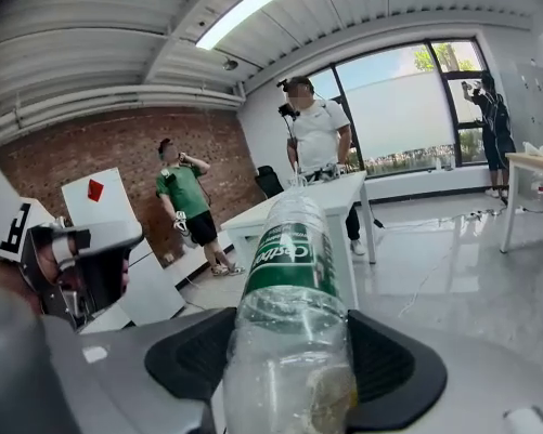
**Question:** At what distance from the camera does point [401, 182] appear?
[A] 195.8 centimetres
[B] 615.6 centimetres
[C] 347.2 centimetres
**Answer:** [A]

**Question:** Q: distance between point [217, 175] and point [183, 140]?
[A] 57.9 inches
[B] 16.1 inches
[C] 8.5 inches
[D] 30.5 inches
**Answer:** [D]

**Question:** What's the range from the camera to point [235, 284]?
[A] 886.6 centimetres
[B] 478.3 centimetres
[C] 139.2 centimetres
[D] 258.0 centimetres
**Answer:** [C]

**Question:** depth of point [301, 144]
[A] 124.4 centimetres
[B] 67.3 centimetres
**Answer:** [A]

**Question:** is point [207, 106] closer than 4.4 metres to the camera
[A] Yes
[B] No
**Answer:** [A]

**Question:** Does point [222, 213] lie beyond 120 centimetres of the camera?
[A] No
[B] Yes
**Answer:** [B]

